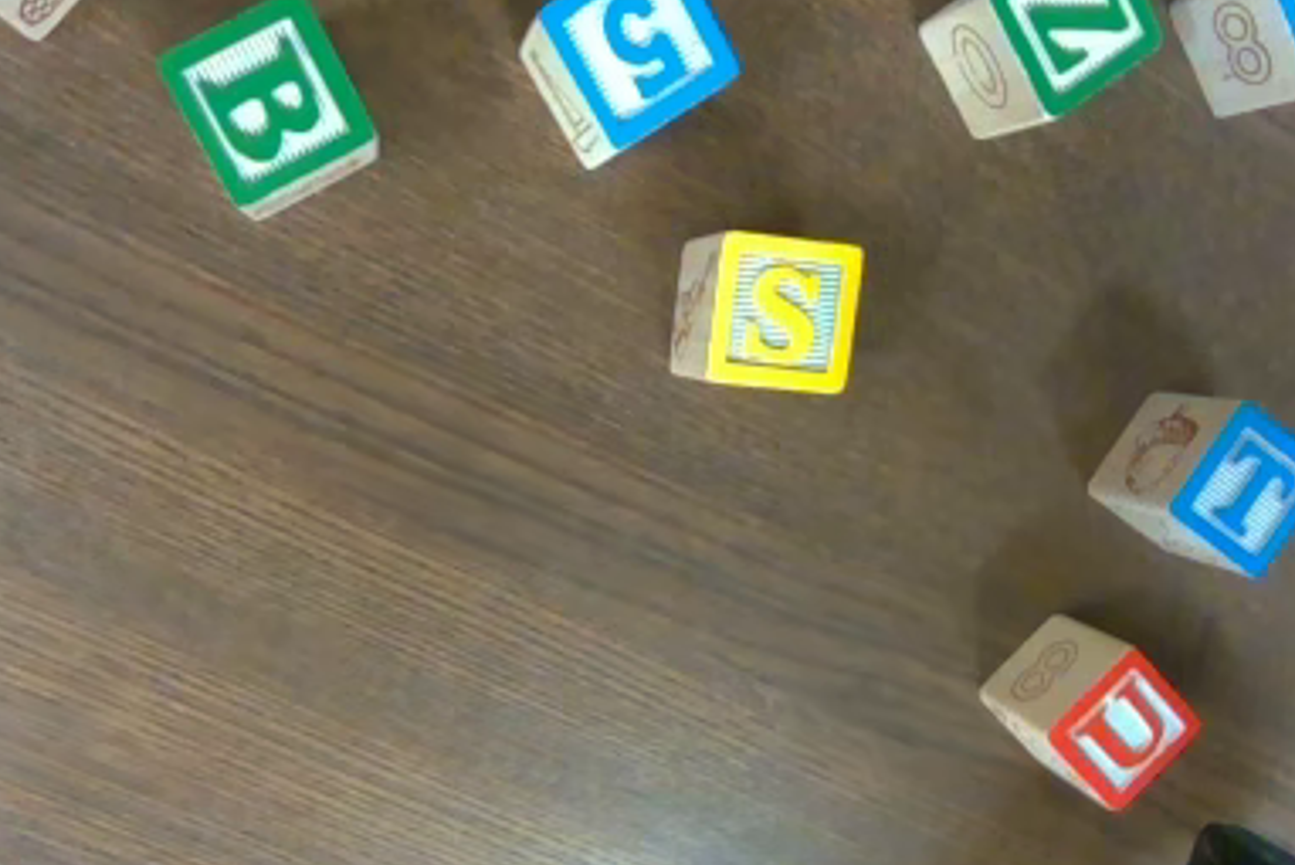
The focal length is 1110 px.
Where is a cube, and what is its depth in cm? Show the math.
Location: (771, 286)
Endpoints: (757, 384), (774, 239)
Size in pixels = sqrt((774 - 757)^2 + (384 - 239)^2) = 146 px
Actual size ≈ 2.9 cm
Distance from the camera = focal length * actual size / size in pixels = 1110 * 2.9 / 146 = 22.0 cm
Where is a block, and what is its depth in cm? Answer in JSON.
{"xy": [625, 52], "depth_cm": 21.0}
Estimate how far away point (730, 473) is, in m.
0.261
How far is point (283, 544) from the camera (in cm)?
24.9
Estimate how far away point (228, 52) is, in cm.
20.0
